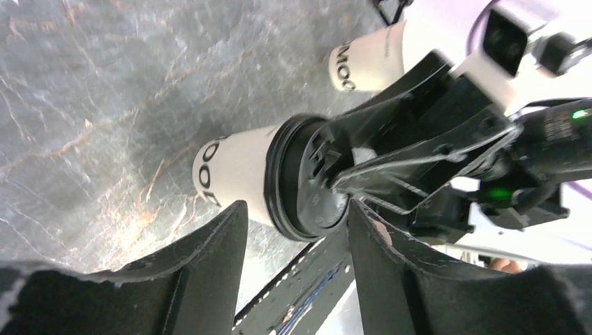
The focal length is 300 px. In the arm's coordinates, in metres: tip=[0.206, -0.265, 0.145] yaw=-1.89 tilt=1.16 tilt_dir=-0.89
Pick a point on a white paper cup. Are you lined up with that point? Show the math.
White paper cup: pixel (253, 165)
Going straight down, the gripper lands at: (161, 192)
Offset right in the picture ≈ 0.018 m
Offset up in the picture ≈ 0.021 m
Picture right, in the arm's axes = (cos(yaw), sin(yaw)) = (cos(-1.89), sin(-1.89)) = (-0.314, -0.949)
Picture up, in the arm's axes = (-sin(yaw), cos(yaw)) = (0.949, -0.314)
Move = offset right × picture right + offset up × picture up = 0.018 × (-0.314, -0.949) + 0.021 × (0.949, -0.314) = (0.014, -0.024) m
Goal = tip + move = (0.206, -0.265) + (0.014, -0.024) = (0.220, -0.289) m
Length of the move = √(0.014² + (-0.024)²) = 0.028 m
Lined up (within 0.02 m)? 0.028 ≥ 0.02, so no
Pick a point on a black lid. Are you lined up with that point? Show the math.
Black lid: pixel (309, 153)
Going straight down, the gripper lands at: (161, 192)
Offset right in the picture ≈ 0.031 m
Offset up in the picture ≈ 0.027 m
Picture right, in the arm's axes = (cos(yaw), sin(yaw)) = (cos(-1.89), sin(-1.89)) = (-0.314, -0.949)
Picture up, in the arm's axes = (-sin(yaw), cos(yaw)) = (0.949, -0.314)
Move = offset right × picture right + offset up × picture up = 0.031 × (-0.314, -0.949) + 0.027 × (0.949, -0.314) = (0.016, -0.038) m
Goal = tip + move = (0.206, -0.265) + (0.016, -0.038) = (0.222, -0.303) m
Length of the move = √(0.016² + (-0.038)²) = 0.041 m
Lined up (within 0.02 m)? 0.041 ≥ 0.02, so no
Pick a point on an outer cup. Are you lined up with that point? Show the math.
Outer cup: pixel (366, 59)
Going straight down, the gripper lands at: (161, 192)
Offset right in the picture ≈ 0.227 m
Offset up in the picture ≈ 0.153 m
Picture right, in the arm's axes = (cos(yaw), sin(yaw)) = (cos(-1.89), sin(-1.89)) = (-0.314, -0.949)
Picture up, in the arm's axes = (-sin(yaw), cos(yaw)) = (0.949, -0.314)
Move = offset right × picture right + offset up × picture up = 0.227 × (-0.314, -0.949) + 0.153 × (0.949, -0.314) = (0.074, -0.263) m
Goal = tip + move = (0.206, -0.265) + (0.074, -0.263) = (0.280, -0.528) m
Length of the move = √(0.074² + (-0.263)²) = 0.273 m
Lined up (within 0.02 m)? 0.273 ≥ 0.02, so no
